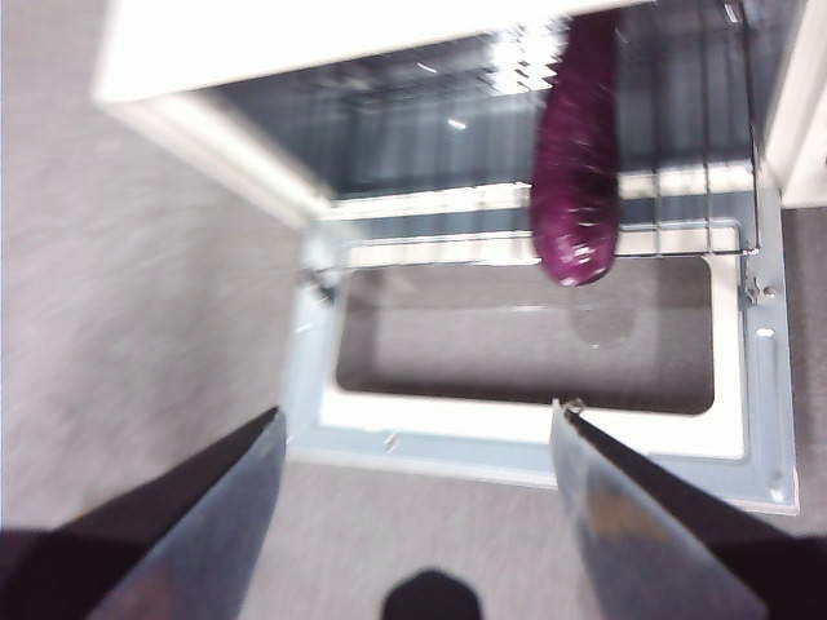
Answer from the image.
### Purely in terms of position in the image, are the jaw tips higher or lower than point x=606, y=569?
higher

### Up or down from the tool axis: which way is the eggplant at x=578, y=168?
up

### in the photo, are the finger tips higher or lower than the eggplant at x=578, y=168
lower

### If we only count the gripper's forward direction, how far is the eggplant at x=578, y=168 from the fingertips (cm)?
about 14.9 cm

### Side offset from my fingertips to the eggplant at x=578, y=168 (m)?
0.069 m right

